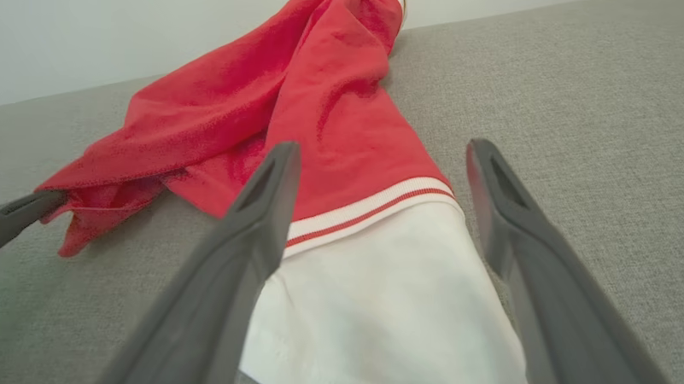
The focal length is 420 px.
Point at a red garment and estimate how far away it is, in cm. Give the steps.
Position in the image: (282, 87)
Edges: (69, 194), (383, 90)
Apparent size = sqrt((383 - 69)^2 + (194 - 90)^2) = 331 px
Physical size: about 20.2 cm
Distance from the camera = focal length * physical size / apparent size = 420 * 20.2 / 331 = 25.6 cm
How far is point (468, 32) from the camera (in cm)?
43.2
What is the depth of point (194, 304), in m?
0.066
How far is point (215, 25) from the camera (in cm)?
63.9
